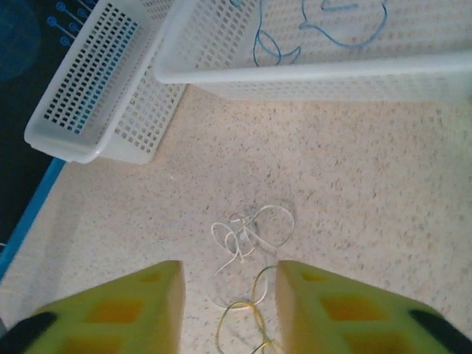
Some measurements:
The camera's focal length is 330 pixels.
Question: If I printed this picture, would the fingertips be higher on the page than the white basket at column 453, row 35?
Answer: no

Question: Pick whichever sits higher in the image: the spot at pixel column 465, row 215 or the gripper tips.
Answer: the spot at pixel column 465, row 215

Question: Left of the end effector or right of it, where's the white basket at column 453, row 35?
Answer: right

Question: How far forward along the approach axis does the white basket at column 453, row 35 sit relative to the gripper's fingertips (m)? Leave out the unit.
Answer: 0.255

